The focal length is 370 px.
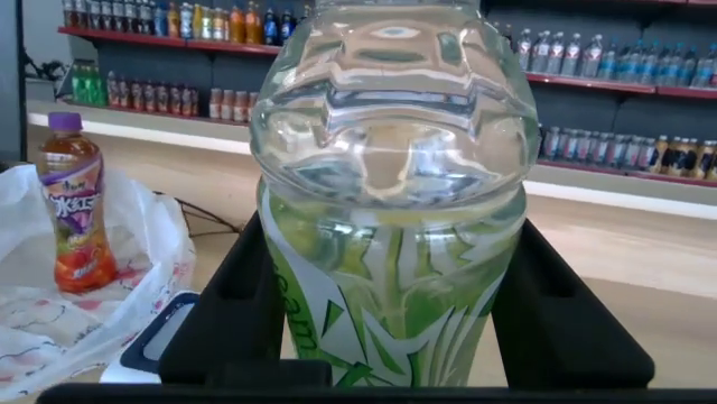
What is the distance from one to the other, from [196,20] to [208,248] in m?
1.681

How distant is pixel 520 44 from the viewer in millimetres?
1765

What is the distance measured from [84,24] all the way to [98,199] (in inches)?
72.62

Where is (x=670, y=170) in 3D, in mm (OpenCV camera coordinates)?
(1455, -133, 1682)

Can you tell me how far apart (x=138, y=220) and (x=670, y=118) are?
2353mm

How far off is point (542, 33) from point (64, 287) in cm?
207.0

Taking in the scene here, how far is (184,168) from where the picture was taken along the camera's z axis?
726 mm

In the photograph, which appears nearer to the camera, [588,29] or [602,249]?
[602,249]

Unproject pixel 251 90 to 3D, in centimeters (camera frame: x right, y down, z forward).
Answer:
(-61.3, -63.7, 215.3)

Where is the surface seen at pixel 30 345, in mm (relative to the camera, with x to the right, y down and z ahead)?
(-333, 150, 374)

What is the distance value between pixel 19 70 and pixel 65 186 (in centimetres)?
34.8

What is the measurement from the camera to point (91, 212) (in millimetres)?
446

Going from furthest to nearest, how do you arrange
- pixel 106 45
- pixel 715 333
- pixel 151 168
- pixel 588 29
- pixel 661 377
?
pixel 106 45 → pixel 588 29 → pixel 151 168 → pixel 715 333 → pixel 661 377

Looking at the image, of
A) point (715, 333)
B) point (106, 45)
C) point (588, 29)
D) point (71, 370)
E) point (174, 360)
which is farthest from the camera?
point (106, 45)

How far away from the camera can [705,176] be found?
164.0cm

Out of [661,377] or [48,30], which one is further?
[48,30]

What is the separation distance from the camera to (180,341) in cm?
6.8

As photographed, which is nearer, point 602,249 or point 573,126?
point 602,249

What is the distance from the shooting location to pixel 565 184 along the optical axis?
0.515 metres

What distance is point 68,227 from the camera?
0.438m

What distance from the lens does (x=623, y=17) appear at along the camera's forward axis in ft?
5.728

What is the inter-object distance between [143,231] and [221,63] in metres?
1.898

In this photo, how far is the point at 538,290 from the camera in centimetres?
8.2
